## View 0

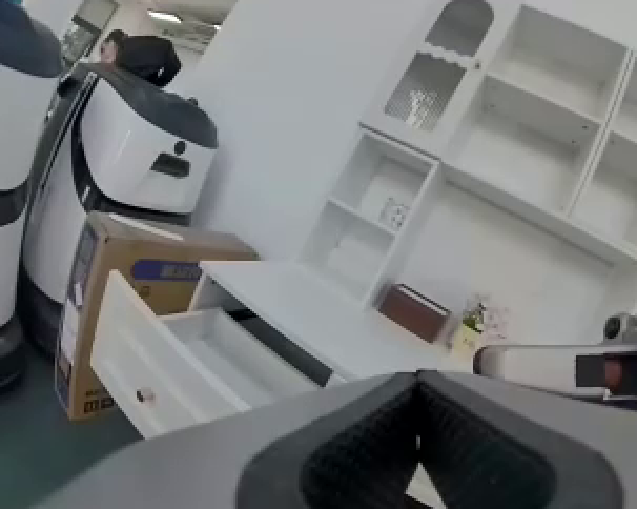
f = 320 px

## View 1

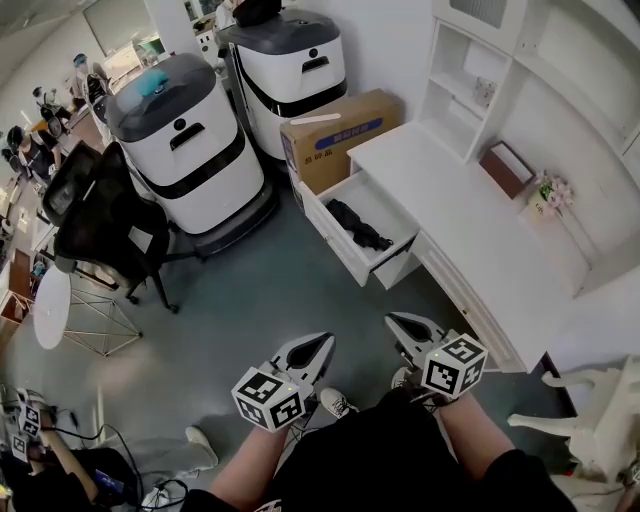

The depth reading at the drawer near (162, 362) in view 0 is 19.1 inches.
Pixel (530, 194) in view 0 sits 35.4 inches from the camera.
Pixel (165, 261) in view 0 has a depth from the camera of 37.9 inches.
